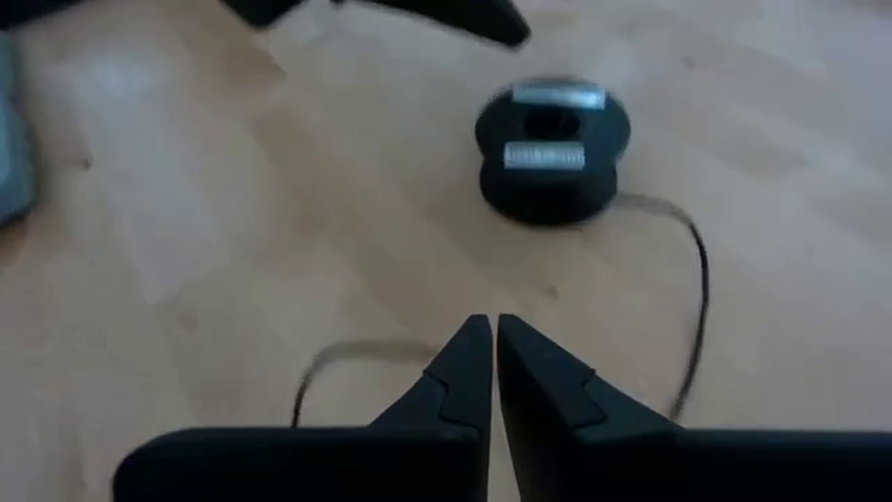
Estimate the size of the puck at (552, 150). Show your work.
True size: about 7.1 cm
Edge pixels: (552, 78), (552, 225)
Apparent size = 225 - 78 = 147 px
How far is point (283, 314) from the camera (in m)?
0.198
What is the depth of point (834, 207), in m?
0.197
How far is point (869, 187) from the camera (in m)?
0.200
